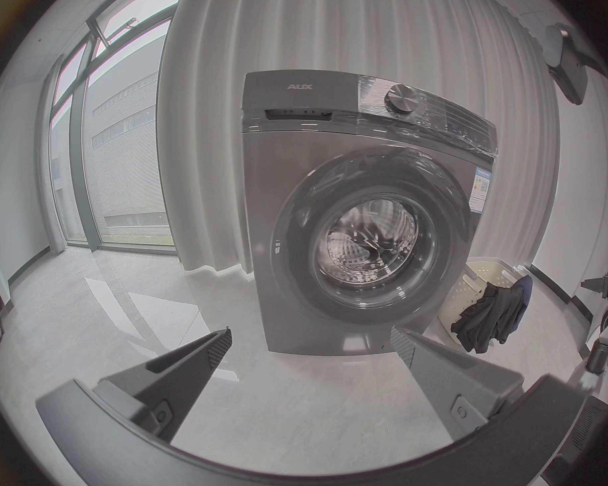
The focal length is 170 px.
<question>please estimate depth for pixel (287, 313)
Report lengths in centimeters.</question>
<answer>Somewhere near 47.6 cm.</answer>
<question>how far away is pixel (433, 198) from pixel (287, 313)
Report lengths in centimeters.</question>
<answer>Somewhere around 47.7 cm.</answer>
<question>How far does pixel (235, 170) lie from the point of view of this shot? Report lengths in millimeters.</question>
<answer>Approximately 767 mm.</answer>
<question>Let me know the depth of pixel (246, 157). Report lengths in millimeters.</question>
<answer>That's 301 mm.</answer>
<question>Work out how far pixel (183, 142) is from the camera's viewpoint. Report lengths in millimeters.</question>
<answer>Estimated at 710 mm.</answer>
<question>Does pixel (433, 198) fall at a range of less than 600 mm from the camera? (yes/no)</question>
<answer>yes</answer>
